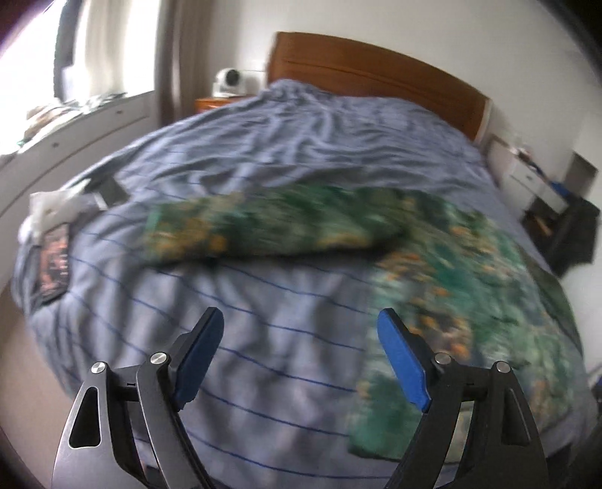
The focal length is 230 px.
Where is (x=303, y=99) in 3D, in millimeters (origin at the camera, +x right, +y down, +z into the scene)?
(25, -947, 1269)

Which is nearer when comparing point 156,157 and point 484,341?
point 484,341

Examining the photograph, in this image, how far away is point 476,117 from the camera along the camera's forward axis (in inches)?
51.14

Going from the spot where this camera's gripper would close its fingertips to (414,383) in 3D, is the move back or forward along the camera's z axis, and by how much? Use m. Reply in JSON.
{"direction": "back", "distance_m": 0.063}

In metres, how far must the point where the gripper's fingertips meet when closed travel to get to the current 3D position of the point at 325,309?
0.152

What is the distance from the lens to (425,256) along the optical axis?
0.362 m

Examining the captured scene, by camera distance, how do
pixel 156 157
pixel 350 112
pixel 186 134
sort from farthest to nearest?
pixel 350 112 > pixel 186 134 > pixel 156 157

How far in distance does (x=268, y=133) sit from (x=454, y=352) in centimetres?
78.1

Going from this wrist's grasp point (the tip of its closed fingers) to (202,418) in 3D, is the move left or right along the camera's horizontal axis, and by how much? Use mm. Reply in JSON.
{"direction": "left", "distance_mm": 92}

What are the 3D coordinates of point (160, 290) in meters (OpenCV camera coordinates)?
(-0.169, 0.050, 0.247)

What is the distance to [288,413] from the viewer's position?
0.605 ft

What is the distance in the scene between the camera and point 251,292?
28.0cm

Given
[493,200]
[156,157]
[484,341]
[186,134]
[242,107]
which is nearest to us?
[484,341]

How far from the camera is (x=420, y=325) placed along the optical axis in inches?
9.89

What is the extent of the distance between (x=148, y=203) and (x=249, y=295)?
27.5 centimetres

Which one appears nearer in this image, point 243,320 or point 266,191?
point 243,320

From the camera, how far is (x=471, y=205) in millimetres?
647

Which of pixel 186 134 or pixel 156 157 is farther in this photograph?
pixel 186 134

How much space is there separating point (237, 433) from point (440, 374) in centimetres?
19.7

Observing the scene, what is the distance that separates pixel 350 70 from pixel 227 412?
200.7 centimetres

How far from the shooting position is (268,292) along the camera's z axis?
0.938 feet

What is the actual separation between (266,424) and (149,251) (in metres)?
0.256

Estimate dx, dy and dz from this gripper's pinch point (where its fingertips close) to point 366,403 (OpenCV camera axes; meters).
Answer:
(0.062, 0.108, 0.046)

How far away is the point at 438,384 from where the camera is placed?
59 mm

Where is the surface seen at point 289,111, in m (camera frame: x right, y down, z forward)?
(-0.055, -0.704, 1.056)

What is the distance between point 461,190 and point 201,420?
3.238 ft

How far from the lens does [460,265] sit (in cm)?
36.5
